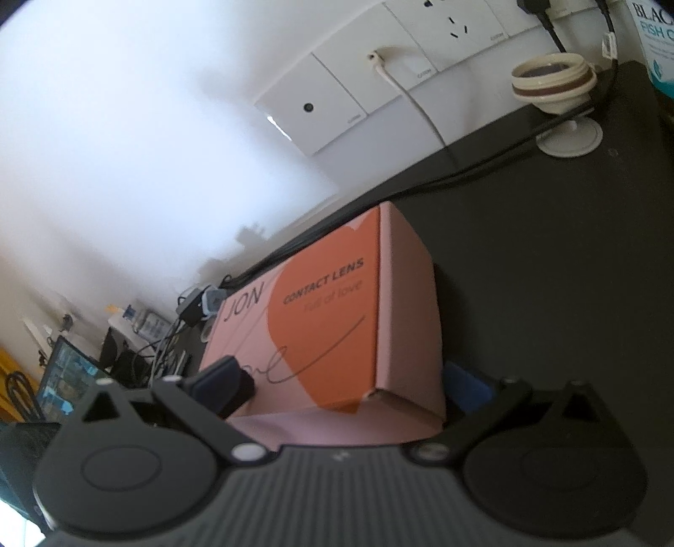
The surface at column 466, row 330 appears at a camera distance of 16 cm.
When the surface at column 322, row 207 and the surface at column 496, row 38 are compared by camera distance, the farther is the surface at column 322, row 207.
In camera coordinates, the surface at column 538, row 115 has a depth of 21 cm.
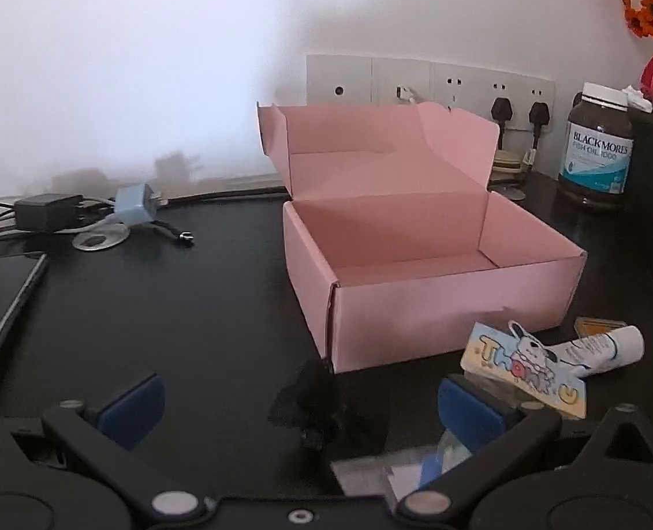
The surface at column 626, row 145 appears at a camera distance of 44 cm.
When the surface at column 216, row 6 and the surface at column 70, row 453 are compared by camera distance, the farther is the surface at column 216, row 6.
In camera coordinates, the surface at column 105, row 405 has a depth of 9 cm.
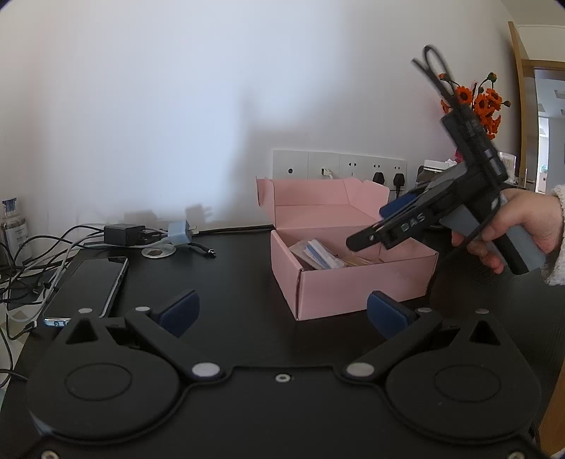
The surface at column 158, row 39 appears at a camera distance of 38 cm.
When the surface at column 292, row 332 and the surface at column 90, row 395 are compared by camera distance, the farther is the surface at column 292, row 332.
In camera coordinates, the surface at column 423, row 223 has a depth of 20 cm.
